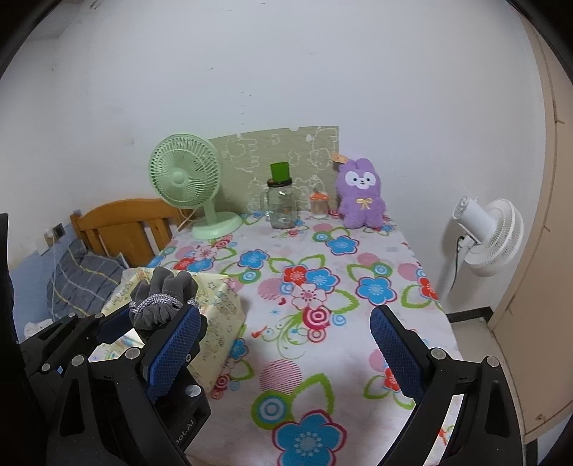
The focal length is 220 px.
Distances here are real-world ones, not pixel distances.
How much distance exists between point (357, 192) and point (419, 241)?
39.0cm

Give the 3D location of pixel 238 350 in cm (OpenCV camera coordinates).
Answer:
(-7.2, 16.2, 31.1)

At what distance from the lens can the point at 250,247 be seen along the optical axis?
574 mm

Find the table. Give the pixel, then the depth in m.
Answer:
[322,287], 0.417 m

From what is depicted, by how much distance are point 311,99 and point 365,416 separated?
75.3cm

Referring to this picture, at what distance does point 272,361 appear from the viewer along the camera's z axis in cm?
29.0

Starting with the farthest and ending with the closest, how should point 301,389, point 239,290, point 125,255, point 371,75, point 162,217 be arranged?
point 125,255, point 162,217, point 371,75, point 239,290, point 301,389

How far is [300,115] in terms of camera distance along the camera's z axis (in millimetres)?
598

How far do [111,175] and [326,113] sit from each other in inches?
37.72

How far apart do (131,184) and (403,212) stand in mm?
1119

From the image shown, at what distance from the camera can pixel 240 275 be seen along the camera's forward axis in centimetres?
47.8

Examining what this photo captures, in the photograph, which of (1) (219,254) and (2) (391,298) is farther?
(1) (219,254)

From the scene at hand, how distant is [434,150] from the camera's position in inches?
22.65

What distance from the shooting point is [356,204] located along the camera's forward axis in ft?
1.913

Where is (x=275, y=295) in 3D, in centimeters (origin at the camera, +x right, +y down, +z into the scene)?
(-1.7, 9.4, 41.0)

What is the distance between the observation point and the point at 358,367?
0.857 ft

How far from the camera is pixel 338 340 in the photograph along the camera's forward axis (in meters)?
0.308

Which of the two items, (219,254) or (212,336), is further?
(219,254)
